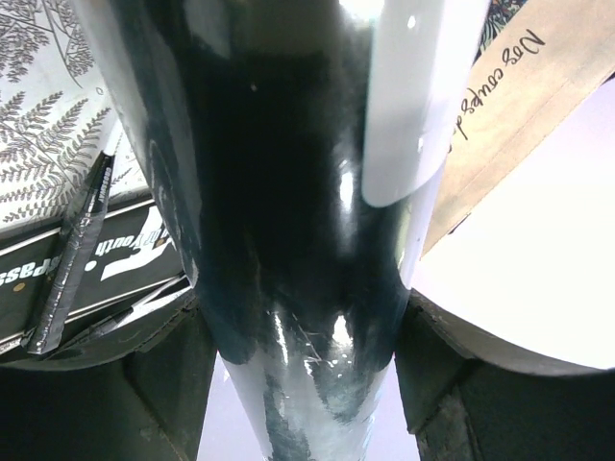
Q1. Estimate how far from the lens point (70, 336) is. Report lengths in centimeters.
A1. 43.4 cm

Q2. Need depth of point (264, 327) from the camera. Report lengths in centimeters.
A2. 9.3 cm

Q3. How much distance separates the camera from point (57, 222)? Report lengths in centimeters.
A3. 28.6 cm

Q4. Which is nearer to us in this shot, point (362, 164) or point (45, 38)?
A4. Point (362, 164)

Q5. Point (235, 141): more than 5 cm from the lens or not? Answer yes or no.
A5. Yes

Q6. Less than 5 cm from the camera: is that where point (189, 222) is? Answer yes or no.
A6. No

